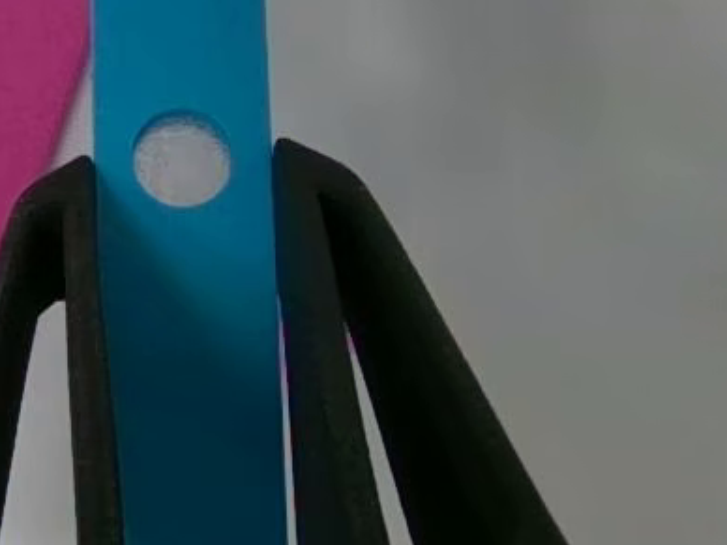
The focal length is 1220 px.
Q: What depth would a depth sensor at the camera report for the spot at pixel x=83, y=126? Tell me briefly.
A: It's about 17.5 cm away.
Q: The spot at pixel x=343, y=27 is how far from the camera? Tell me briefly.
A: The camera is 18.3 cm from the spot at pixel x=343, y=27.
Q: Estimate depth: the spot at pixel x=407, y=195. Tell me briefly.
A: Maybe 18.3 cm.
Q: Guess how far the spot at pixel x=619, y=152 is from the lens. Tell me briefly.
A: Its depth is about 18.8 cm.
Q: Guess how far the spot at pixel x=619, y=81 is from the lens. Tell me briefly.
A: Its depth is about 18.9 cm.
